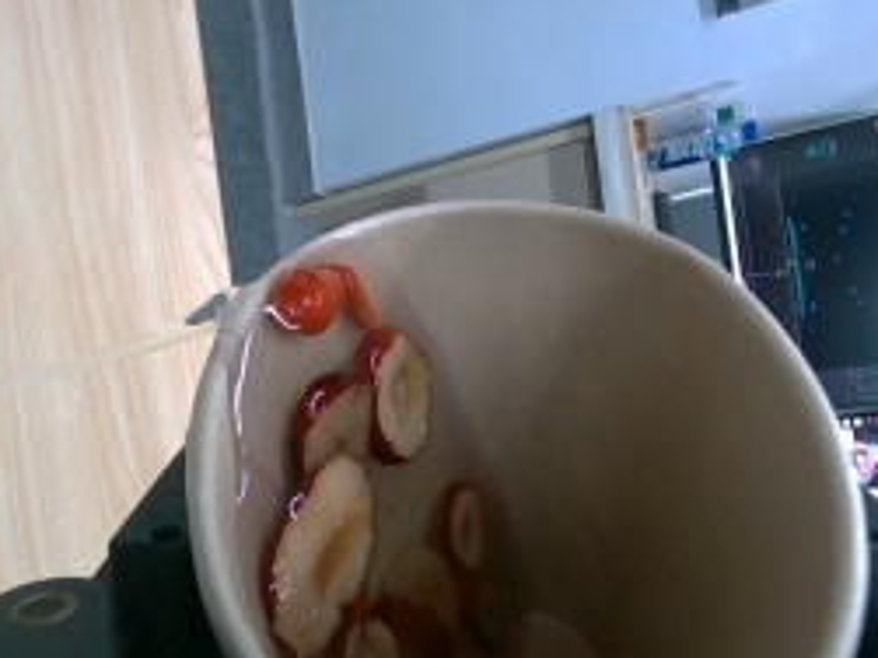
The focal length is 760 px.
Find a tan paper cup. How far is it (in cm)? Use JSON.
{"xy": [638, 421], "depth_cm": 11.0}
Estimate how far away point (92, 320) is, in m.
0.388
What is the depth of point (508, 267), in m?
0.105
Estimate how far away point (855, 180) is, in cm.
158.9
